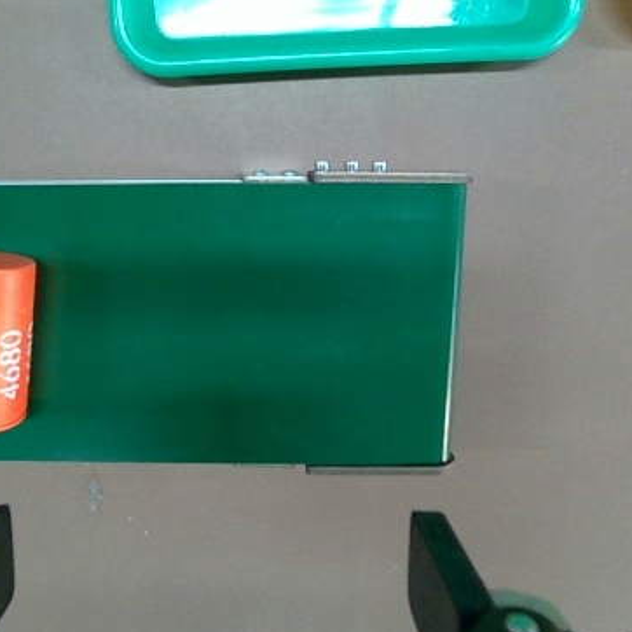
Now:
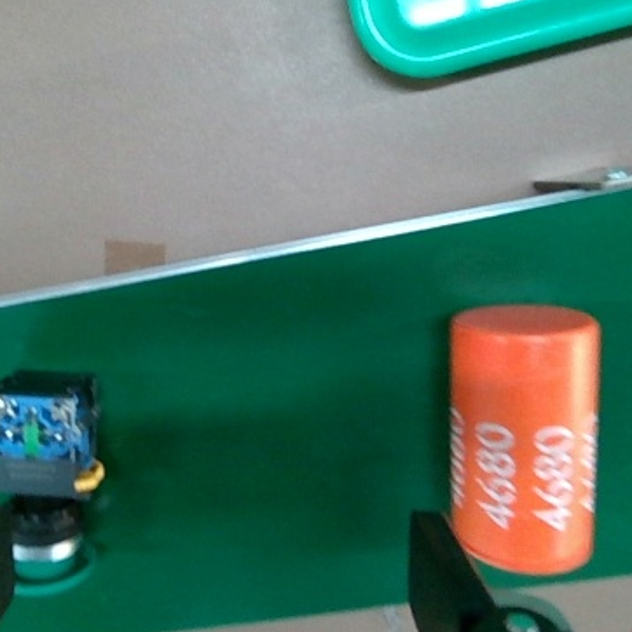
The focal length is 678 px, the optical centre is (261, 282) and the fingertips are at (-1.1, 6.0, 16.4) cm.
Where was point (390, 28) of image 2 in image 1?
[139, 35]
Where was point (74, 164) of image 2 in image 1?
out of view
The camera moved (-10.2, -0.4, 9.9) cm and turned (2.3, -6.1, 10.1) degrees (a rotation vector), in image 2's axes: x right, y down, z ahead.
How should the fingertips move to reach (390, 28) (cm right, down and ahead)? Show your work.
Match in image 1: (139, 35)
Lens distortion: small
Corrected for the turn = (139, 35) rotated by (-2.3, 6.1, -10.1) degrees = (175, 87)
Parallax in x = 175 − 390 = -215 px
Pixels from centre = 175 − 261 = -86 px
Depth = (focal length × move right − pixels from centre × move ahead) / parallax = (678 × (-10.2) − (-86) × 9.9) / (-215) = (-6915.6 − (-851.4)) / (-215) = -6064.2 / (-215) = 28.2 cm
Right of the camera = (x − centre x) × depth / focal length = (390 − 261) × 28.2 / 678 = 5.4 cm
Down from the camera = (y − centre y) × depth / focal length = (28 − 282) × 28.2 / 678 = -10.6 cm
From the fingertips = (right, down, depth) − fingertips = (5.4, -10.6, 28.2) − (-1.1, 6.0, 16.4) = (6.5, -16.6, 11.8) cm
Would the fingertips close on that exact spot? no
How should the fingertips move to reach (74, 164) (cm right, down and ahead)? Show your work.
Match in image 1: out of view, so can't triangulate
Depth by eye ≈ 32.2 cm
Right of the camera = (x − centre x) × depth / focal length = (74 − 261) × 32.2 / 678 = -8.9 cm
Down from the camera = (y − centre y) × depth / focal length = (164 − 282) × 32.2 / 678 = -5.6 cm
From the fingertips = (right, down, depth) − fingertips = (-8.9, -5.6, 32.2) − (-1.1, 6.0, 16.4) = (-7.8, -11.6, 15.8) cm
Would the fingertips close on that exact spot? no
